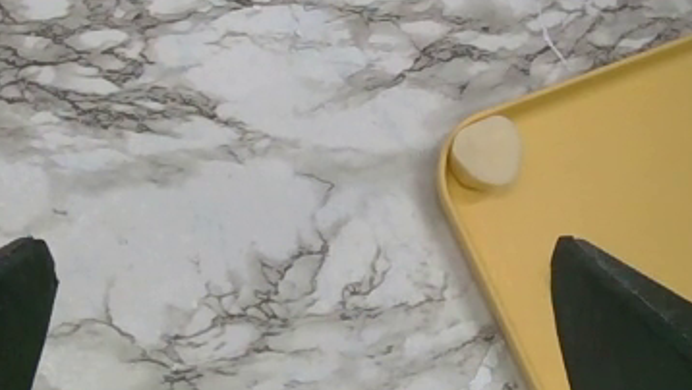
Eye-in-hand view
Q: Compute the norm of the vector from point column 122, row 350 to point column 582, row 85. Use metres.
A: Approx. 0.245 m
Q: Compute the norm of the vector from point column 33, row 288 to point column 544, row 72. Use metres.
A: Approx. 0.324 m
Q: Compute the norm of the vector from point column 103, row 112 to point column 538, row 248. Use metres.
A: Approx. 0.203 m
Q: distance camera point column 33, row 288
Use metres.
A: Approx. 0.139 m
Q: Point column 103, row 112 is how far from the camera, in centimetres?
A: Approx. 36.2 cm
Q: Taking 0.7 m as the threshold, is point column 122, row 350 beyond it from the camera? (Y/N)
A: N
